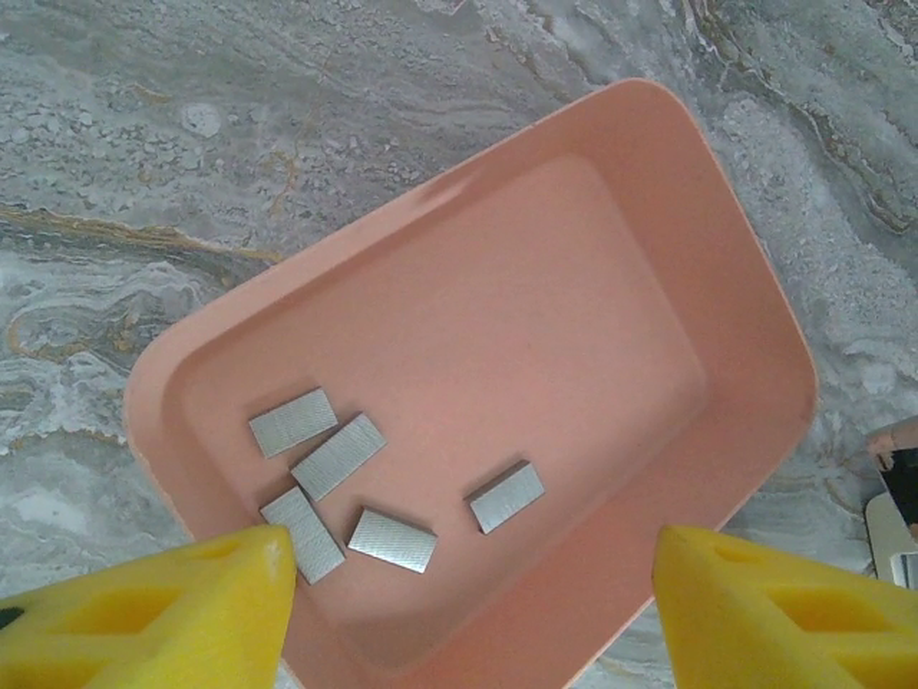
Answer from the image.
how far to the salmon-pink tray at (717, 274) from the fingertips Around 15.1 cm to the salmon-pink tray at (717, 274).
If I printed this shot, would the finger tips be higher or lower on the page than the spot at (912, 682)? In the shot, the finger tips appear higher than the spot at (912, 682).
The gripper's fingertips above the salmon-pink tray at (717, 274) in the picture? No.
